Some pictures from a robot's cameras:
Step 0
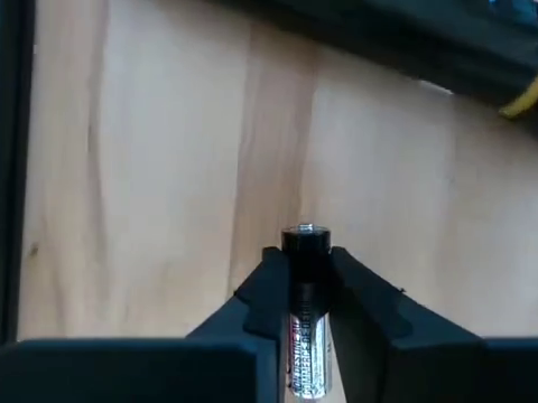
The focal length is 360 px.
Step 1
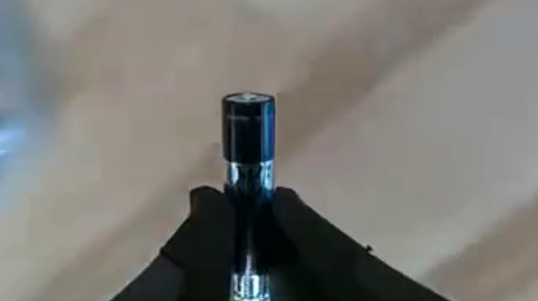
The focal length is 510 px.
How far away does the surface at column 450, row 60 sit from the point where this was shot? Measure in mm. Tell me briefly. About 185 millimeters from the camera.
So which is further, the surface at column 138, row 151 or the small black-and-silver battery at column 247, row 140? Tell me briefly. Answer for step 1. Farther: the surface at column 138, row 151
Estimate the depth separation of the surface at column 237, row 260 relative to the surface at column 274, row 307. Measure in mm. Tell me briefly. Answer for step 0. Close to 94 millimeters.
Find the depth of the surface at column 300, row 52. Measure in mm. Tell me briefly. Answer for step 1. Close to 179 millimeters.
